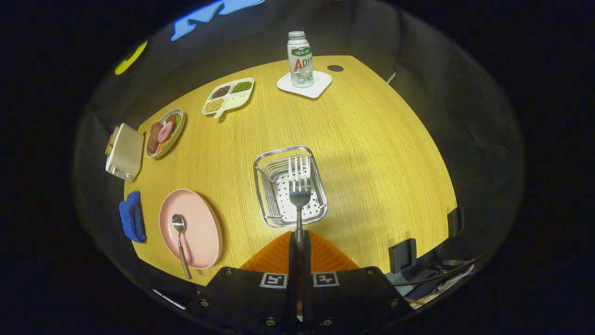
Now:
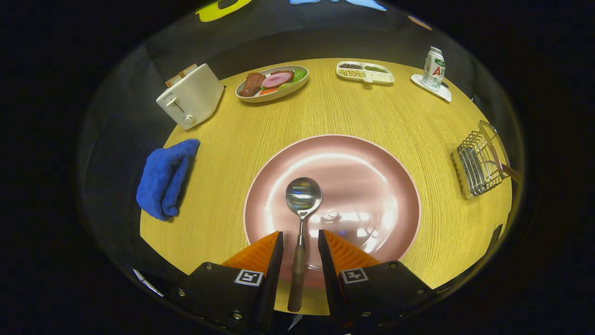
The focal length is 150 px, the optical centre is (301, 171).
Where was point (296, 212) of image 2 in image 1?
[179, 232]
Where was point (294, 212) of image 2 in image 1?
[178, 232]
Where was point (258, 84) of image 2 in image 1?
[156, 138]
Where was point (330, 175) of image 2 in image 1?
[187, 210]
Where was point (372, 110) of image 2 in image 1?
[213, 150]
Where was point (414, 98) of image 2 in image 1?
[263, 115]
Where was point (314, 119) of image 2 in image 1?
[181, 169]
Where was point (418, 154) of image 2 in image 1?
[237, 186]
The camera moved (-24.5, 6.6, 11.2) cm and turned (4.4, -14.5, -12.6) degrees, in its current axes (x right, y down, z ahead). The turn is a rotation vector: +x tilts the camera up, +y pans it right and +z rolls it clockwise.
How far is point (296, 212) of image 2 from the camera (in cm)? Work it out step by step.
Match in image 1: (179, 232)
Lens distortion: too large to triangulate
Depth by eye ~ 17.1 cm
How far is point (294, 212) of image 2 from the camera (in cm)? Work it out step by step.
Match in image 1: (178, 232)
Lens distortion: too large to triangulate
Depth by eye ~ 17.2 cm
